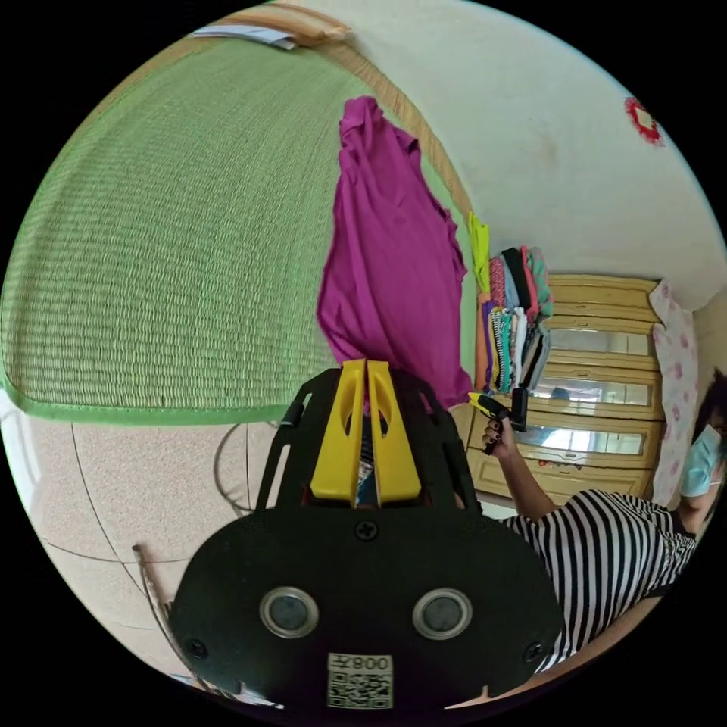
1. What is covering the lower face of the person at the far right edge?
A face mask
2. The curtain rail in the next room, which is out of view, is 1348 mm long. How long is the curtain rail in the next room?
The curtain rail in the next room is 1348 mm long.
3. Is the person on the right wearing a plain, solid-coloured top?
No, the person's top is striped.
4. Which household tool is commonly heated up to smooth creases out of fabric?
An iron
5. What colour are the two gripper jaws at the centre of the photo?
Yellow
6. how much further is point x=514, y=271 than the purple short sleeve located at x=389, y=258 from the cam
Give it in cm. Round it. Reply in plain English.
It's 70 cm farther away.
